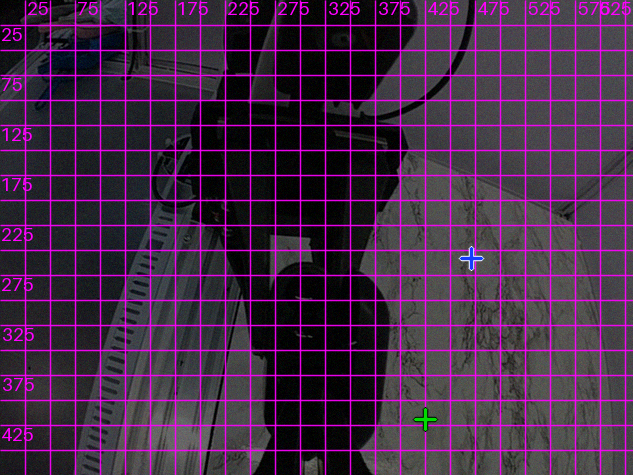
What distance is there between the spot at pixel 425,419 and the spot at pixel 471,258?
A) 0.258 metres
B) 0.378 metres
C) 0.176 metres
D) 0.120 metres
A
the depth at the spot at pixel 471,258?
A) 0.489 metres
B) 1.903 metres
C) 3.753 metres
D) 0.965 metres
A
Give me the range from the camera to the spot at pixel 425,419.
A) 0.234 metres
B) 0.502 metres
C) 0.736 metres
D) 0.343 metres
D
